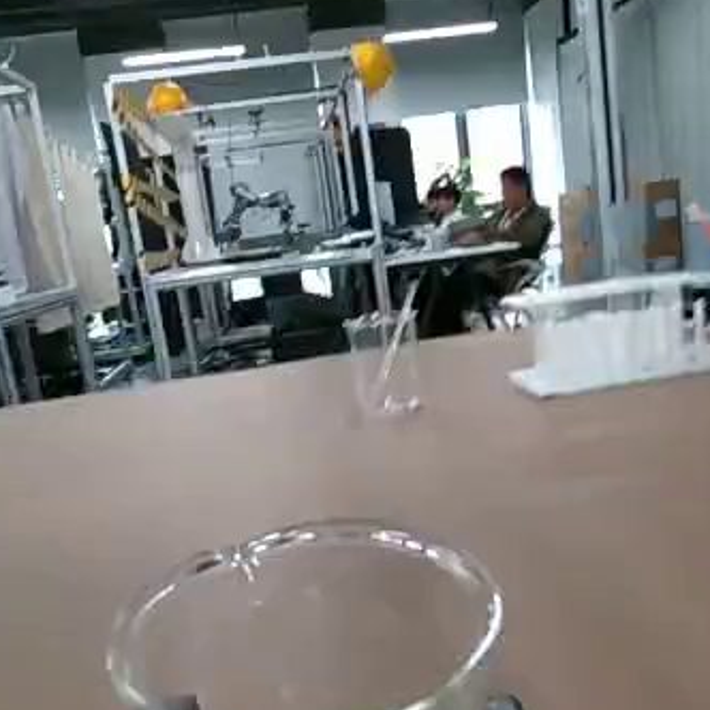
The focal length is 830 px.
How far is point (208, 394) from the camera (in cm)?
110.1
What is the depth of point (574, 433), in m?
0.718
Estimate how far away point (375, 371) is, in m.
0.883
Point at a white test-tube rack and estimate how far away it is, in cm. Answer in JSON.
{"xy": [614, 332], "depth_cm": 87.1}
